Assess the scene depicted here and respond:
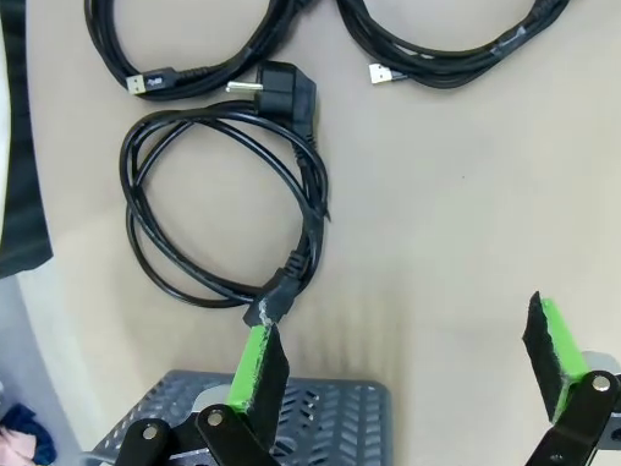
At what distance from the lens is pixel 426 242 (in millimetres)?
294

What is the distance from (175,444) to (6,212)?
0.34 metres

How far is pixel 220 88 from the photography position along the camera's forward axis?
0.941 ft

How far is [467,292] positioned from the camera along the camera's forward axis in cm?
29.9

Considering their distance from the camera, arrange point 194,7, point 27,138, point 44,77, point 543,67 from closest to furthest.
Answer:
point 543,67 < point 194,7 < point 44,77 < point 27,138

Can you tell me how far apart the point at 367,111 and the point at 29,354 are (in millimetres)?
2045

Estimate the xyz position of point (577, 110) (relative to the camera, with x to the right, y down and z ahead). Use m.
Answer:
(0.175, -0.081, 0.248)

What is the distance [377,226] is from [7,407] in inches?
95.66

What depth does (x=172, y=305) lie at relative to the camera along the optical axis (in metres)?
0.35

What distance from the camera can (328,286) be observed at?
0.32 meters

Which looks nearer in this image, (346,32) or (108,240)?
(346,32)

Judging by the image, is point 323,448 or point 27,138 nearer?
point 323,448

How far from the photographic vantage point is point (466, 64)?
24.0cm

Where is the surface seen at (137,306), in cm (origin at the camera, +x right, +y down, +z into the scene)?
(-14.7, 6.2, 35.5)

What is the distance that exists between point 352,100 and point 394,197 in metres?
0.07

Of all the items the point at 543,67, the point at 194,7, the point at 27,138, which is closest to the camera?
the point at 543,67

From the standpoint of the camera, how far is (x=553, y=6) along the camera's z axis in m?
0.21

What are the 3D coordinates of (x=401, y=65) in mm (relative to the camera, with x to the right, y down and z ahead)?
(54, -101, 250)

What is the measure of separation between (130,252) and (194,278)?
6.4 cm

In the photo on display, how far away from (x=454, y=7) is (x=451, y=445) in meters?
0.34

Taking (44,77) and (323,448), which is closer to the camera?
(323,448)

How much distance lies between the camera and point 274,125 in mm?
259

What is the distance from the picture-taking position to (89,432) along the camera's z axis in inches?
69.28
